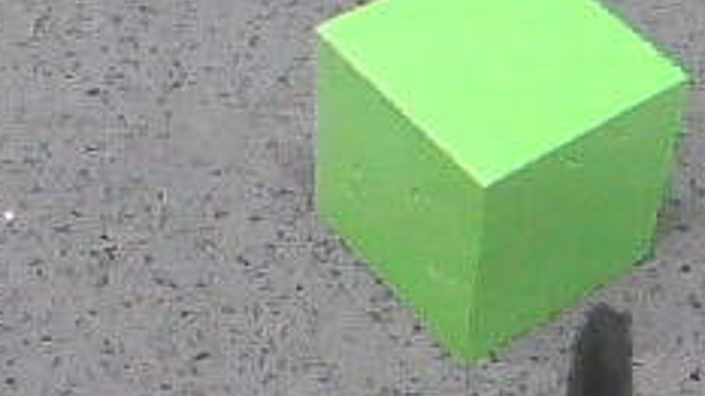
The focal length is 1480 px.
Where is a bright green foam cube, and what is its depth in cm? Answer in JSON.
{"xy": [494, 116], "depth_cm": 31.4}
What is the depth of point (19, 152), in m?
0.38
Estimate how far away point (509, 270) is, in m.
0.33
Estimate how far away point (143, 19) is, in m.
0.41
